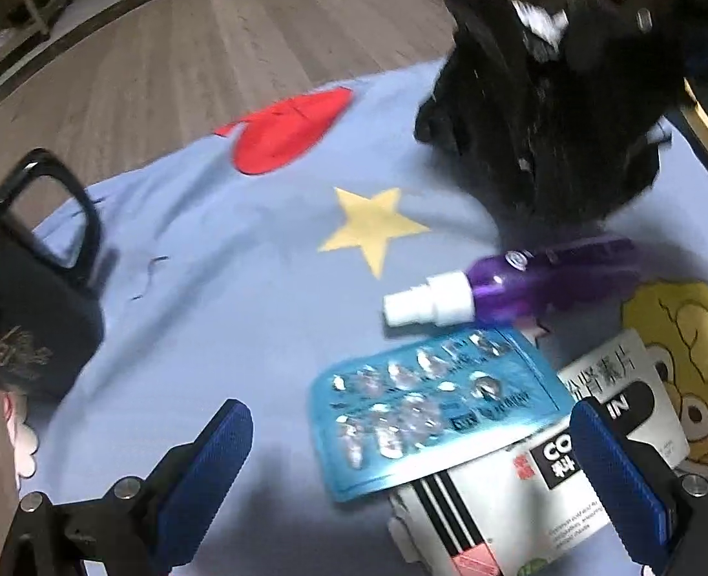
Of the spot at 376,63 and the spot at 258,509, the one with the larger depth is the spot at 376,63.
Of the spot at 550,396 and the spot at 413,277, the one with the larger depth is the spot at 413,277.
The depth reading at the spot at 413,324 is 18 centimeters.
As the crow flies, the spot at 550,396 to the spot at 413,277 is 9 centimeters.
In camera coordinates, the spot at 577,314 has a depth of 18 centimeters.
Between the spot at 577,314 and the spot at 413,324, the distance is 8 centimeters.
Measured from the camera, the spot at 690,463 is 13 centimeters away.
